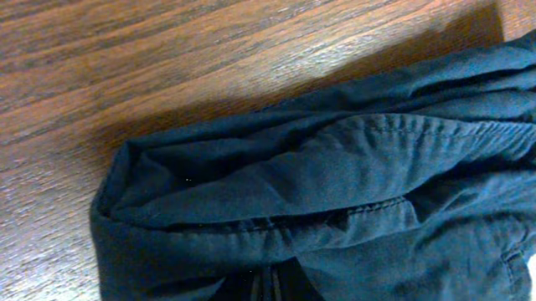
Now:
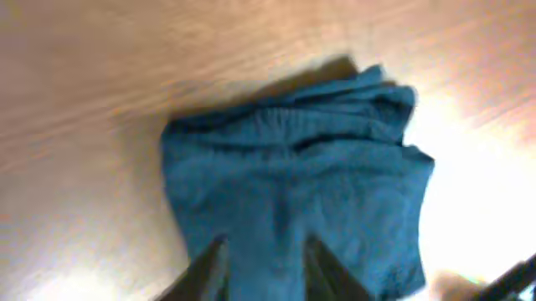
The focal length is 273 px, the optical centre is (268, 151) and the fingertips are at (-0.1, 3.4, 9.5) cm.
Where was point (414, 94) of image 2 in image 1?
out of view
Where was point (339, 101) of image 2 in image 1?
[489, 92]
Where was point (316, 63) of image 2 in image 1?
[443, 17]
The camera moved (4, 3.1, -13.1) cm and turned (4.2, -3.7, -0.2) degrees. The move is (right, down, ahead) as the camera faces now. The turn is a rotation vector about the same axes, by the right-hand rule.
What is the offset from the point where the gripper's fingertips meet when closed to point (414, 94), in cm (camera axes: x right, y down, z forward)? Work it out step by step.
Same point in image 1: out of view, so can't triangulate
Depth: about 28.1 cm
Right of the camera = (x - centre x) * depth / focal length = (414 - 268) * 28.1 / 273 = 15.0 cm
Down from the camera = (y - centre y) * depth / focal length = (94 - 151) * 28.1 / 273 = -5.9 cm
From the fingertips = (right, down, depth) - fingertips = (15.0, -5.9, 28.1) - (-0.1, 3.4, 9.5) = (15.1, -9.3, 18.6) cm
Is that point where the fingertips would close? no
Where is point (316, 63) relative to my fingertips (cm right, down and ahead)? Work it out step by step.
Same point in image 1: (443, 17)
Lens distortion: small
Without the rotation = (443, 17) rotated by (-4.2, 3.7, 0.2) degrees = (463, 36)
Shift in x = 463 - 316 = 147 px
Pixels from centre = 463 - 268 = 195 px
Depth = (focal length * move right - pixels from centre * move ahead) / shift = (273 * 4 - 195 * (-13.1)) / 147 = (1092 - (-2554.5)) / 147 = 3646.5 / 147 = 24.8 cm
Right of the camera = (x - centre x) * depth / focal length = (316 - 268) * 24.8 / 273 = 4.4 cm
Down from the camera = (y - centre y) * depth / focal length = (63 - 151) * 24.8 / 273 = -8.0 cm
From the fingertips = (right, down, depth) - fingertips = (4.4, -8.0, 24.8) - (-0.1, 3.4, 9.5) = (4.5, -11.4, 15.3) cm
Is that point where the fingertips would close? no
